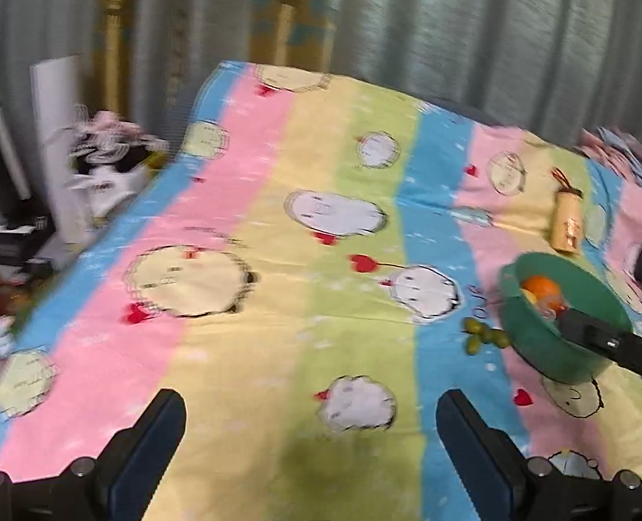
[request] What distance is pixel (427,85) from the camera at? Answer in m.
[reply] Pixel (427,85) sits about 0.982 metres away.
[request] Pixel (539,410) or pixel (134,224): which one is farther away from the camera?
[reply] Pixel (134,224), by depth.
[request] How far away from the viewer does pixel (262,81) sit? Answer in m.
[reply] Estimated at 0.653 metres.
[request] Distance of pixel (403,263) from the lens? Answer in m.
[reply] Roughly 0.500 metres from the viewpoint.
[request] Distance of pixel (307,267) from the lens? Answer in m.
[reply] 0.458 metres or so.
